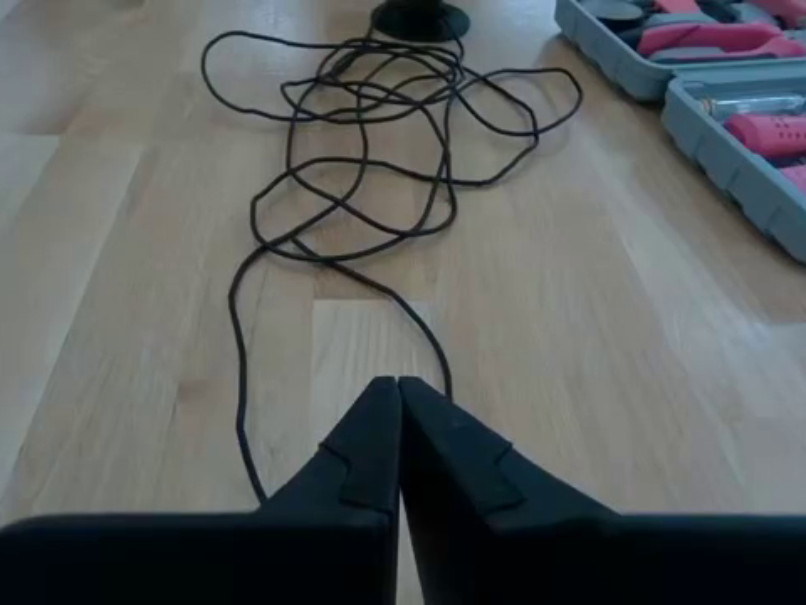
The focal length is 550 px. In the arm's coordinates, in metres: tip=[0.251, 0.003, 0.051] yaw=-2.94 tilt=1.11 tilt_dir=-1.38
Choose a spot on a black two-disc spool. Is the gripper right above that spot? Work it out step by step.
Black two-disc spool: pixel (417, 26)
Where the gripper would land: (374, 516)
Offset right in the image ≈ 0.036 m
Offset up in the image ≈ 0.314 m
Image right, in the arm's axes = (cos(yaw), sin(yaw)) = (cos(-2.94), sin(-2.94)) = (-0.980, -0.200)
Image up, in the arm's axes = (-sin(yaw), cos(yaw)) = (0.200, -0.980)
Move = offset right × image right + offset up × image up = 0.036 × (-0.980, -0.200) + 0.314 × (0.200, -0.980) = (0.028, -0.315) m
New position = tip + move = (0.251, 0.003) + (0.028, -0.315) = (0.279, -0.312) m
Distance to move = √(0.028² + (-0.315)²) = 0.316 m
Lined up (within 0.02 m)? 0.316 ≥ 0.02, so no
